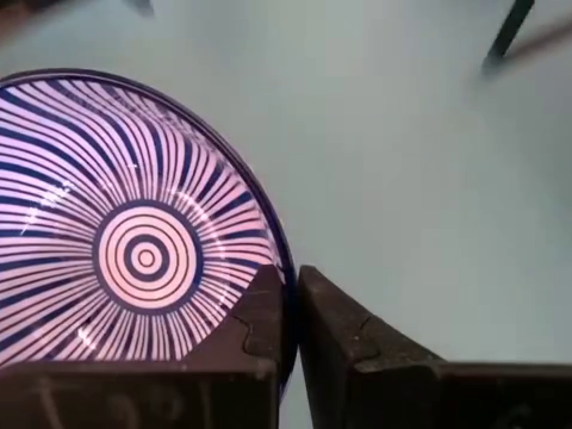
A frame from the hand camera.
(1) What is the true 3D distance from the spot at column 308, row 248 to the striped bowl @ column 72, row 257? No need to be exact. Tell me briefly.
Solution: approx 15 centimetres
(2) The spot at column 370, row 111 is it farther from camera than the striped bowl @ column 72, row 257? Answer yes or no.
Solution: yes
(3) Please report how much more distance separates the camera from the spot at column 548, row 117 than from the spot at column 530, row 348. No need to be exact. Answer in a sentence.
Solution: I'd say 4 centimetres.
